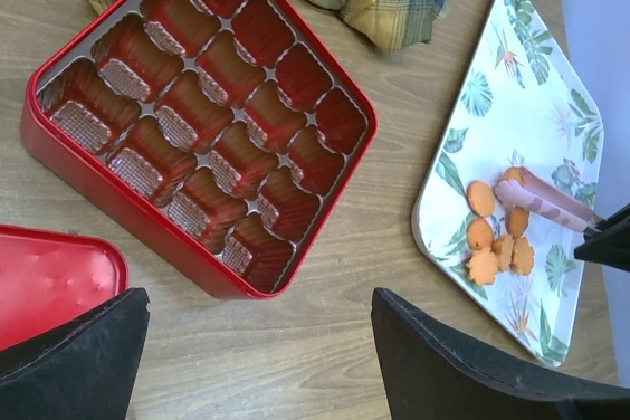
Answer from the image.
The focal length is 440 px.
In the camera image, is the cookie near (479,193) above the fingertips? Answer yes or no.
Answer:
Yes.
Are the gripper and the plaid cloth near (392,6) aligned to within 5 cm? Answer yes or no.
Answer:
no
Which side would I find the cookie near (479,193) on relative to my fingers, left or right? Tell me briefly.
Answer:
Right, as far as I can tell.
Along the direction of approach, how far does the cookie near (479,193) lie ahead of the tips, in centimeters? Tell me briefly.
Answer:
Looks like 27.2 cm.
